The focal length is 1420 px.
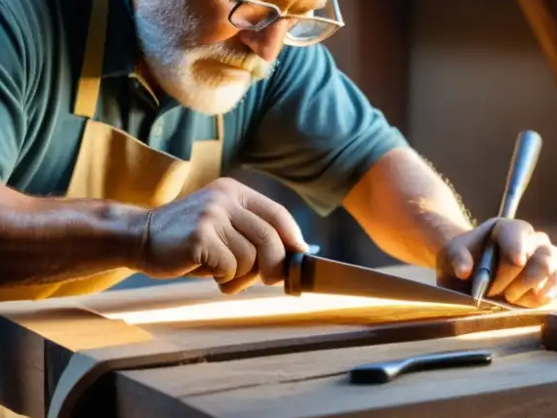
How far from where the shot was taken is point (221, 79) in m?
2.48

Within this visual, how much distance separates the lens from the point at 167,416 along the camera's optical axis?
1.56 m

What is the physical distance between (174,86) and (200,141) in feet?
0.69

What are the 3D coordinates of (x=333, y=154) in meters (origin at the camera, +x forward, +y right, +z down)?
(2.80, 0.11, -0.11)

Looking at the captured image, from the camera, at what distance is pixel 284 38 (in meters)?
2.45

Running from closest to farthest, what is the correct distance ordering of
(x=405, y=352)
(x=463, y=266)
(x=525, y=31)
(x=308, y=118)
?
(x=405, y=352) → (x=463, y=266) → (x=308, y=118) → (x=525, y=31)

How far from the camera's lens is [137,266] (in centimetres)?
207

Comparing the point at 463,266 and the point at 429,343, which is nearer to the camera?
the point at 429,343

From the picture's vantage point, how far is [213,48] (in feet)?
7.90

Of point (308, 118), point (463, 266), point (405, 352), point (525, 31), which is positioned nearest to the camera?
point (405, 352)

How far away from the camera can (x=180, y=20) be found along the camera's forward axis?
2399 millimetres

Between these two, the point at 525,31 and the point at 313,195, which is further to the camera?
the point at 525,31

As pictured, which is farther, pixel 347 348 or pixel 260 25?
pixel 260 25

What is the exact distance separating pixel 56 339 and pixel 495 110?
78.8 inches

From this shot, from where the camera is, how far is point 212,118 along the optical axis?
8.92 ft

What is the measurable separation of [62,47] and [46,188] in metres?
0.28

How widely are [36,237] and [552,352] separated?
0.79 meters

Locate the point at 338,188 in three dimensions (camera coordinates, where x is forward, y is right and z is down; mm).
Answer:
(2834, 119, -42)

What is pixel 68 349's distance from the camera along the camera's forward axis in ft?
5.71

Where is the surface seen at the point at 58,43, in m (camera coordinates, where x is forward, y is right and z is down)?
(2.44, -0.38, -0.28)

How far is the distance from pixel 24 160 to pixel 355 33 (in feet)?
4.45

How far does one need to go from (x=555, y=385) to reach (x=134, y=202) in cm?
118

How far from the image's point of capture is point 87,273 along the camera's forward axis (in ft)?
7.08
